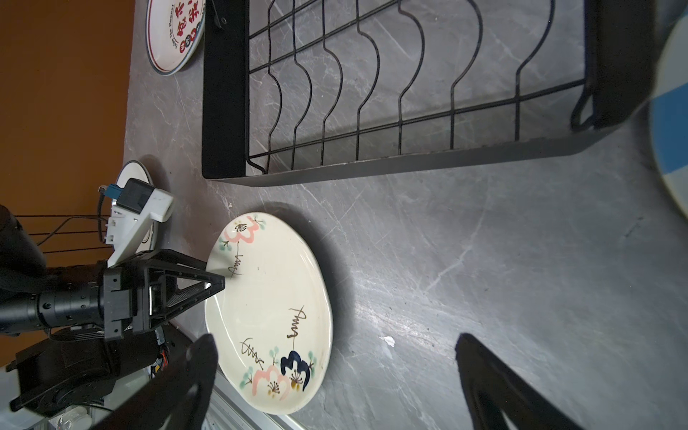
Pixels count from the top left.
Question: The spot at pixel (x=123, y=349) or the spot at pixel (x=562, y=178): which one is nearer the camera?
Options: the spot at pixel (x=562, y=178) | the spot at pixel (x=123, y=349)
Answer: the spot at pixel (x=562, y=178)

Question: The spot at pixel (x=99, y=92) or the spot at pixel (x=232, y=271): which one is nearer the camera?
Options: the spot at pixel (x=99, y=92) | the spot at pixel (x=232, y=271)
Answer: the spot at pixel (x=232, y=271)

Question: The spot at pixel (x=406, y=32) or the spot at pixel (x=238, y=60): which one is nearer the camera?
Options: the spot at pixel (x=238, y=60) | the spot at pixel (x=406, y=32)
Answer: the spot at pixel (x=406, y=32)

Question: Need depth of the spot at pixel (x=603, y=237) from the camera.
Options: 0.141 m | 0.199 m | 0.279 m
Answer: 0.141 m

